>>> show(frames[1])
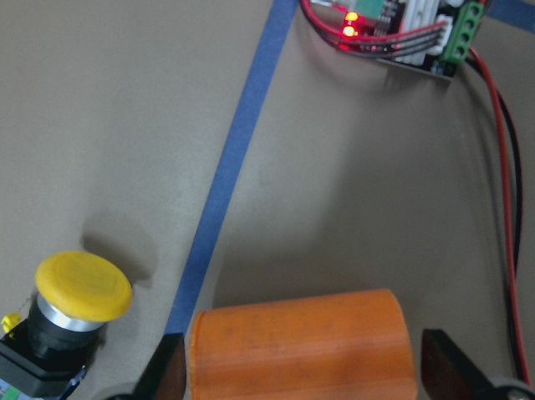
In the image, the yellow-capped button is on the left.
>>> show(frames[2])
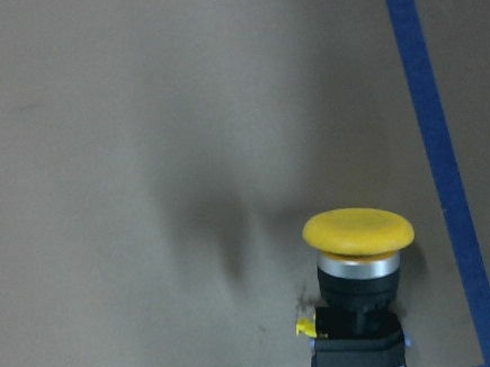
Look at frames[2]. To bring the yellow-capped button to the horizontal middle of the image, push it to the left.
